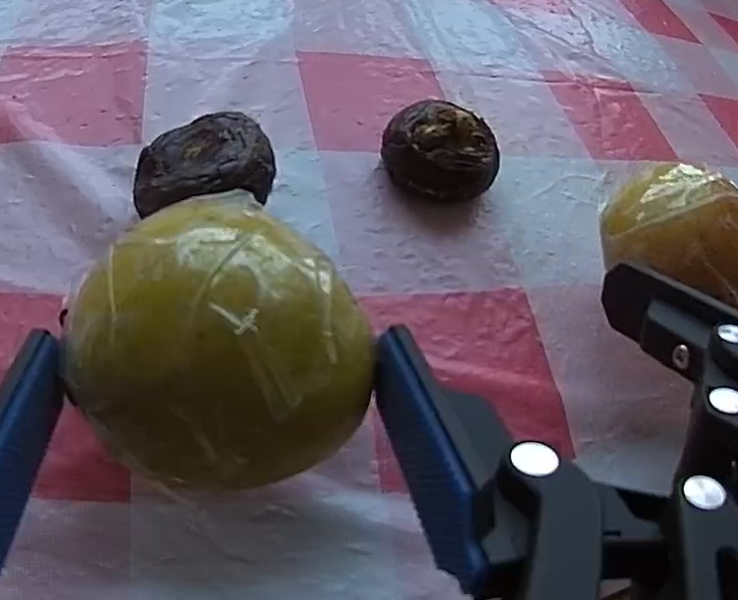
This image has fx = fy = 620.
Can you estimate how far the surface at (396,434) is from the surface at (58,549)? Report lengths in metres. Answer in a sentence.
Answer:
As the crow flies, the surface at (58,549) to the surface at (396,434) is 0.075m.
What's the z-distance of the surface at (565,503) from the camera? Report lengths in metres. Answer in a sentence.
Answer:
The estimated depth of the surface at (565,503) from the camera is 0.076m.
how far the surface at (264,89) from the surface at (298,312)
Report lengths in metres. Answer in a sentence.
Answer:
Measured point to point, the surface at (264,89) and the surface at (298,312) are 0.130m apart.
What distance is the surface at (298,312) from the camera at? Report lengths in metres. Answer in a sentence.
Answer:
Seen from the camera, the surface at (298,312) lies at a depth of 0.105m.
